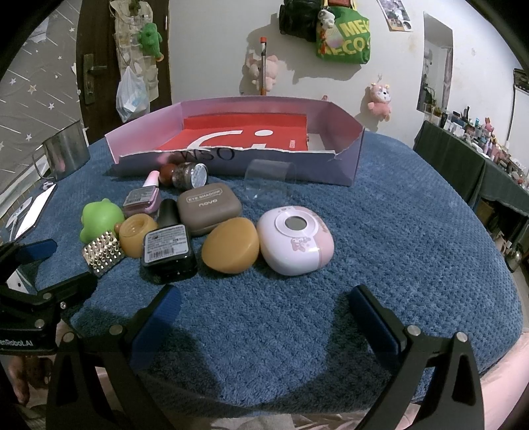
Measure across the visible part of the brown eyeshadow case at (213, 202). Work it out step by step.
True size ≈ 4.7 cm
Endpoints: (180, 221), (233, 192)
Size in pixels = √((233 − 180)² + (221 − 192)²) = 60 px
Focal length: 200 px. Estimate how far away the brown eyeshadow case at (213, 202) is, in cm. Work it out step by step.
Depth = focal length × true size ÷ size in pixels = 200 × 4.7 ÷ 60 = 15.7 cm
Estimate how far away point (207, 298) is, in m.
0.111
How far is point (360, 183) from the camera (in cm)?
21.1
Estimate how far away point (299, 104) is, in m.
0.329
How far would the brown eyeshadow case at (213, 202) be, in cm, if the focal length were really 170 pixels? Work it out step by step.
Depth = focal length × true size ÷ size in pixels = 170 × 4.7 ÷ 60 = 13.3 cm
